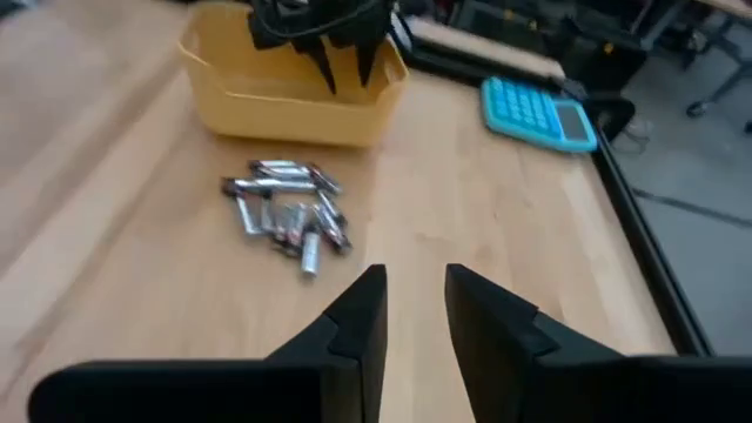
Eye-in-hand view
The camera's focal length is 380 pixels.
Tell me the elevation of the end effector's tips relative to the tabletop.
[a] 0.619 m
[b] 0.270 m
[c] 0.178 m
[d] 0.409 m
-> [c]
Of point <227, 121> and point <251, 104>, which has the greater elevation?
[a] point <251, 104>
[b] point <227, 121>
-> [a]
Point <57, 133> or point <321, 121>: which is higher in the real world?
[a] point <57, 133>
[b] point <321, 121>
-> [b]
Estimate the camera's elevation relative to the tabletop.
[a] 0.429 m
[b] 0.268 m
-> [b]
